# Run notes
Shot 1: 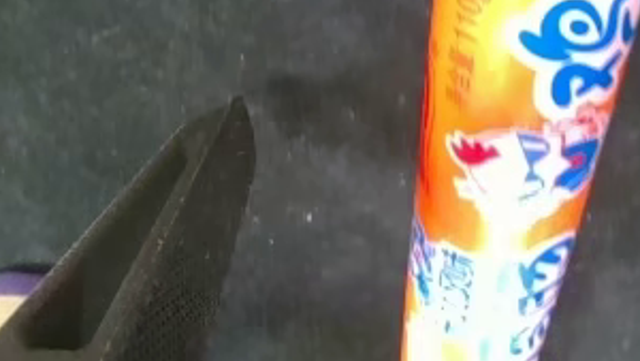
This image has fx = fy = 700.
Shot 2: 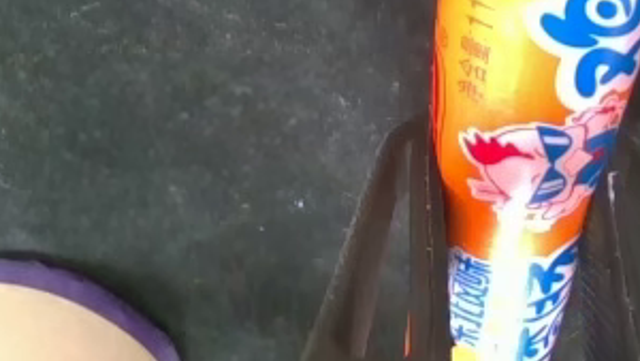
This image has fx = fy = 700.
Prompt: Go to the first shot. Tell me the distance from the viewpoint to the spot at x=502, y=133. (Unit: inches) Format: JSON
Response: {"result_in": 3.7}

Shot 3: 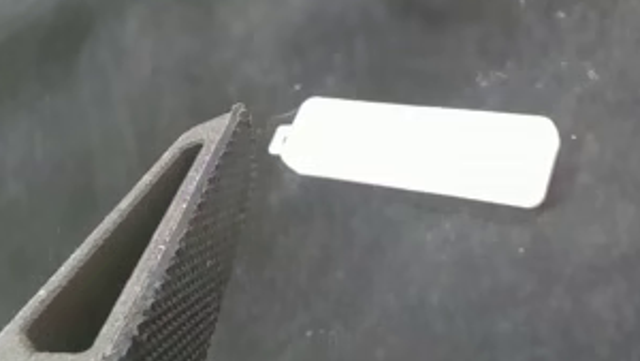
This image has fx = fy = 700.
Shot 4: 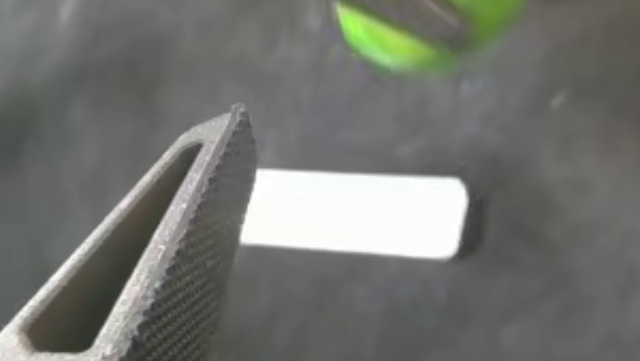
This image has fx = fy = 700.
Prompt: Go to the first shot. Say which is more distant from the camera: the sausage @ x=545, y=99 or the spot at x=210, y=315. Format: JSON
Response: {"result": "spot at x=210, y=315"}

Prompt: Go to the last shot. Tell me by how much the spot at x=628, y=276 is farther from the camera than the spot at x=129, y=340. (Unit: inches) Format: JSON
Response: {"result_in": 7.1}

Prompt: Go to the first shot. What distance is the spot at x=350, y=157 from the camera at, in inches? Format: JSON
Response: {"result_in": 5.3}

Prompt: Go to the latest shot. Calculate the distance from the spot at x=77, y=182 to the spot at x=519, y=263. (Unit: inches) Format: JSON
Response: {"result_in": 11.5}

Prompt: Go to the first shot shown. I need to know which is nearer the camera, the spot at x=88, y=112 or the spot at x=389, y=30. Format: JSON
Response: {"result": "spot at x=389, y=30"}

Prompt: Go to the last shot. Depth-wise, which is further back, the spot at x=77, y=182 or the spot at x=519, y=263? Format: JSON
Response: {"result": "spot at x=77, y=182"}

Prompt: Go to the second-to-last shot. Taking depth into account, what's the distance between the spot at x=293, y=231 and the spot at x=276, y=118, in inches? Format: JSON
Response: {"result_in": 2.7}

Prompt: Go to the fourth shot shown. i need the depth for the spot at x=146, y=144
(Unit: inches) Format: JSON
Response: {"result_in": 18.0}

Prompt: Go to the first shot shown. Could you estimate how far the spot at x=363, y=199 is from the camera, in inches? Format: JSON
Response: {"result_in": 5.5}

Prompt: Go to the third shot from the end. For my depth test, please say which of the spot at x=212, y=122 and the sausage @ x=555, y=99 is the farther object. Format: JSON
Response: {"result": "spot at x=212, y=122"}

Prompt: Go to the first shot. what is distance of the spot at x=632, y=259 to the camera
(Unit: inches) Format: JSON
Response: {"result_in": 5.1}

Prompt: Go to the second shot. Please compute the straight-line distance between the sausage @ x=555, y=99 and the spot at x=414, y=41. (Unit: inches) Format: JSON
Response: {"result_in": 1.2}

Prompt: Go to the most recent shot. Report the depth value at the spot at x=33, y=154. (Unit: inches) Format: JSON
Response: {"result_in": 19.8}

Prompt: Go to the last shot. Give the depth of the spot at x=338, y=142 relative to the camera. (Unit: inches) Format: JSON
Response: {"result_in": 15.2}

